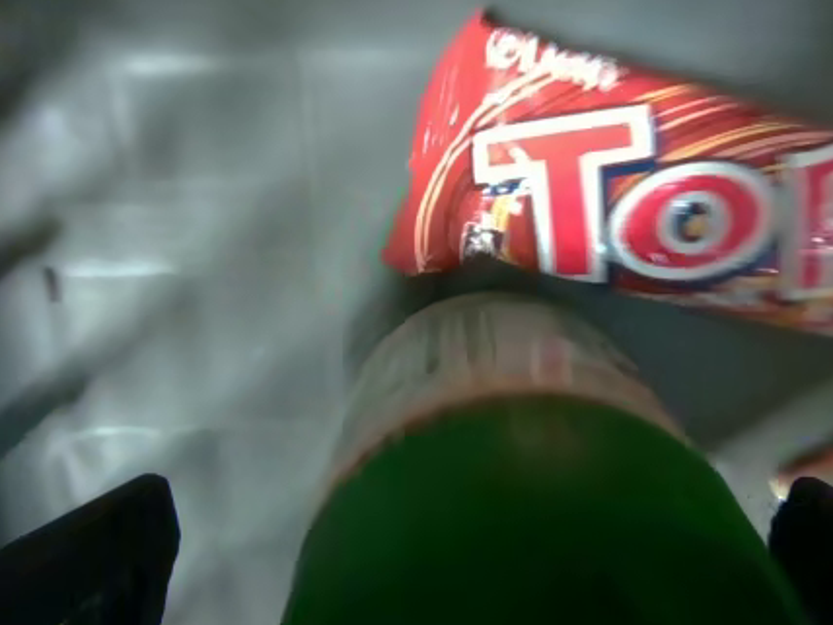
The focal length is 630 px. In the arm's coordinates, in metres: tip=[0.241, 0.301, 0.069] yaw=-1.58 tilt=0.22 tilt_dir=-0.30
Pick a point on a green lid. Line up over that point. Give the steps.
Green lid: pixel (524, 520)
Spot straight below the gripper: (453, 377)
Error right in the image ≈ 0.005 m
Error up in the image ≈ 0.016 m (as if seen from straight overhead; perspective puts the point's pixel below the landing spot)
Image right, in the arm's axes = (cos(yaw), sin(yaw)) = (cos(-1.58), sin(-1.58)) = (-0.009, -1.000)
Image up, in the arm's axes = (-sin(yaw), cos(yaw)) = (1.000, -0.009)
Move = error right × image right + error up × image up = 0.005 × (-0.009, -1.000) + 0.016 × (1.000, -0.009) = (0.016, -0.005) m
Goal = tip + move = (0.241, 0.301) + (0.016, -0.005) = (0.257, 0.296) m
Length of the move = √(0.016² + (-0.005)²) = 0.017 m
Lined up before moving (within 0.02 m)? 0.017 < 0.02, so yes
